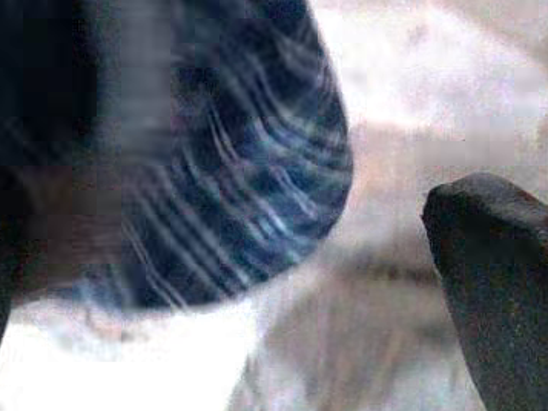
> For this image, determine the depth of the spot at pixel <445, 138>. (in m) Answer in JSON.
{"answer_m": 0.681}
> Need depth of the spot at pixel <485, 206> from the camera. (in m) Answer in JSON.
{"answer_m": 0.087}
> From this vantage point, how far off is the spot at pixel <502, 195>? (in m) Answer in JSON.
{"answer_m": 0.090}
